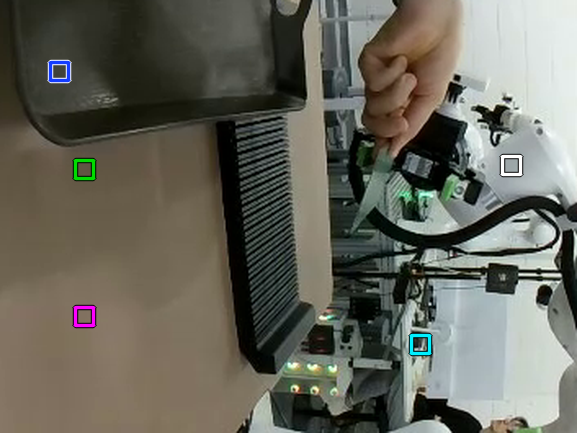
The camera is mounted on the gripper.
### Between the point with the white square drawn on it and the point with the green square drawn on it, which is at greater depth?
point with the white square drawn on it

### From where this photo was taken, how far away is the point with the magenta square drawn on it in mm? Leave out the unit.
464

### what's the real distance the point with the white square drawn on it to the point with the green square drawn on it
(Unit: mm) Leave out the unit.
541

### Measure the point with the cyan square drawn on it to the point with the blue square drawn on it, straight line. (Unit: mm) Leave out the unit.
2663

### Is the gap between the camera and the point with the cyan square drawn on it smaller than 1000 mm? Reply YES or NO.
NO

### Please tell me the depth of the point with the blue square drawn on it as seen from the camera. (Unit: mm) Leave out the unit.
388

